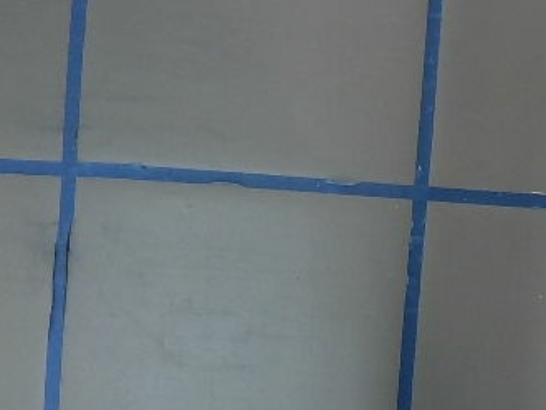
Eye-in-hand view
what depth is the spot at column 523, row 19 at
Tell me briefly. Close to 51.1 cm.
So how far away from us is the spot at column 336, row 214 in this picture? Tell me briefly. I'd say 52.7 cm.
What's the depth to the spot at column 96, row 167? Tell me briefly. Roughly 54.0 cm from the viewpoint.
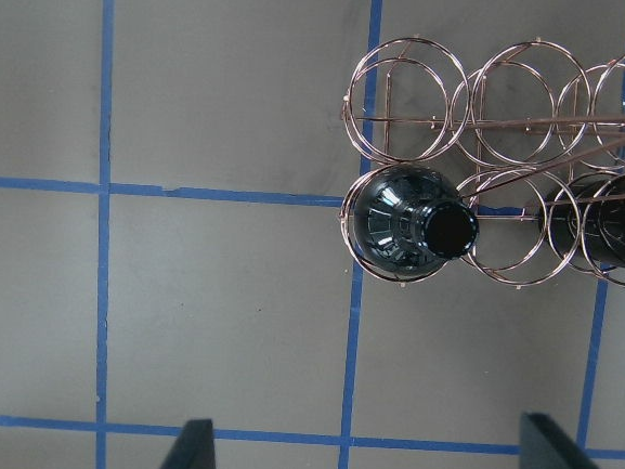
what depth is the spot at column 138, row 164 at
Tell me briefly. Close to 47.9 cm.
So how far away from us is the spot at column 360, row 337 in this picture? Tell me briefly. I'd say 49.2 cm.
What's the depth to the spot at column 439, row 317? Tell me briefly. Roughly 48.7 cm from the viewpoint.
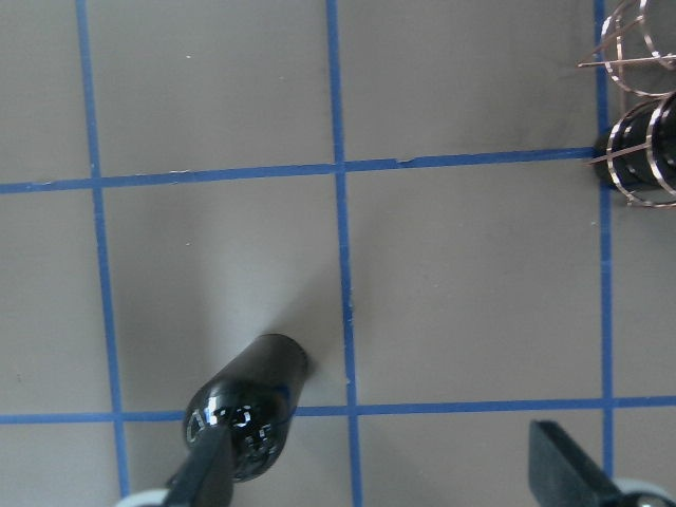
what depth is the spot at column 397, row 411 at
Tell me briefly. Close to 48.3 cm.
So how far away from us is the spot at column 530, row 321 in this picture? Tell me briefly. I'd say 46.8 cm.
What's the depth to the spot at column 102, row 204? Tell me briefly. Roughly 48.4 cm from the viewpoint.
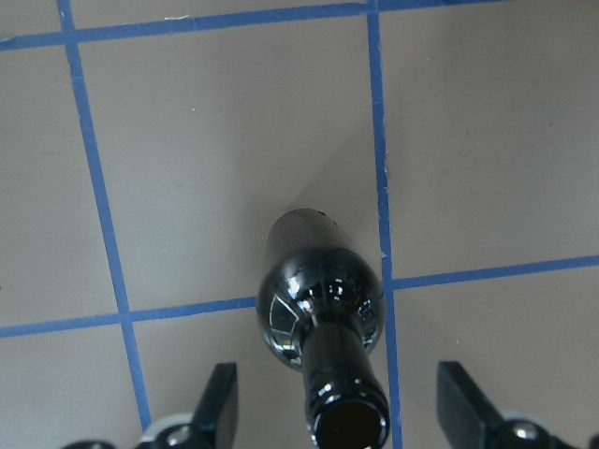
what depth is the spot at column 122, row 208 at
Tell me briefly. Close to 37.3 cm.
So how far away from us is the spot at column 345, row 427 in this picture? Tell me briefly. I'd say 14.6 cm.
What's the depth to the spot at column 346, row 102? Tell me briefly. Roughly 36.5 cm from the viewpoint.
